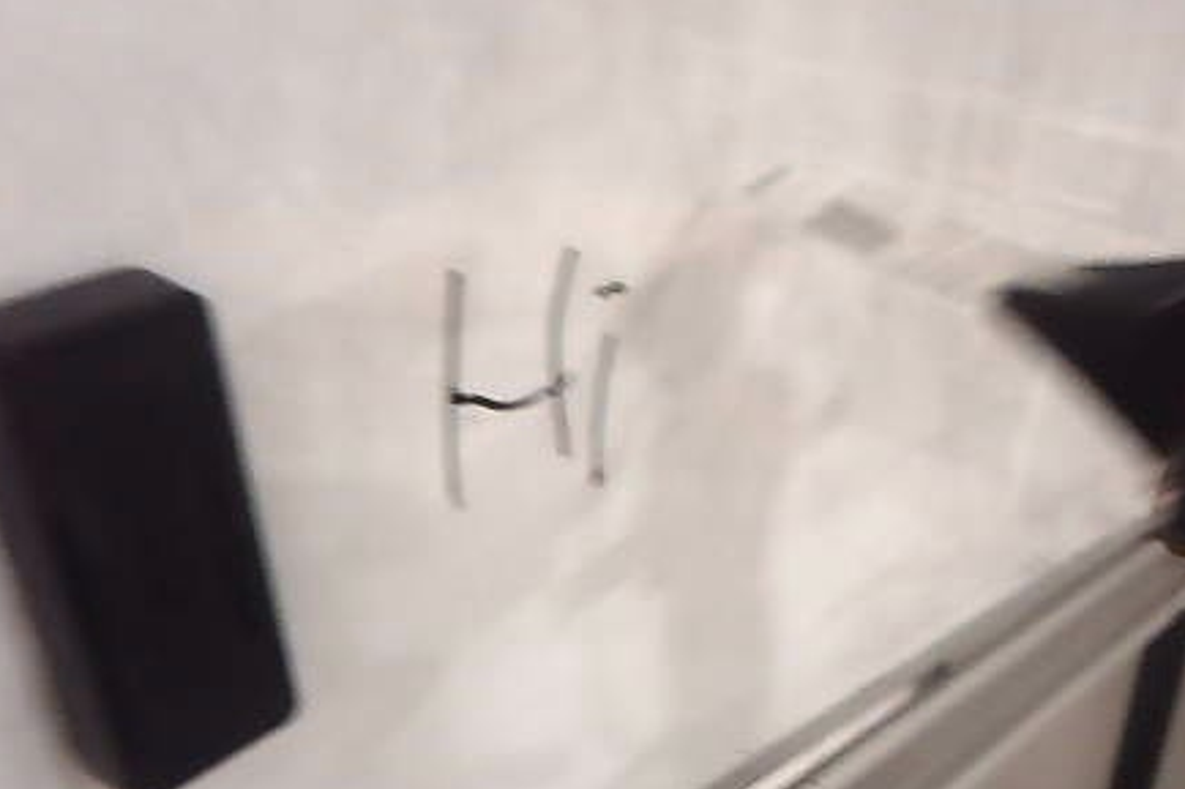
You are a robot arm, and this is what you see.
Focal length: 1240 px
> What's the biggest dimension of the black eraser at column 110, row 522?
12.5 cm
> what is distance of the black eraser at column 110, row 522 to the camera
27.6 cm
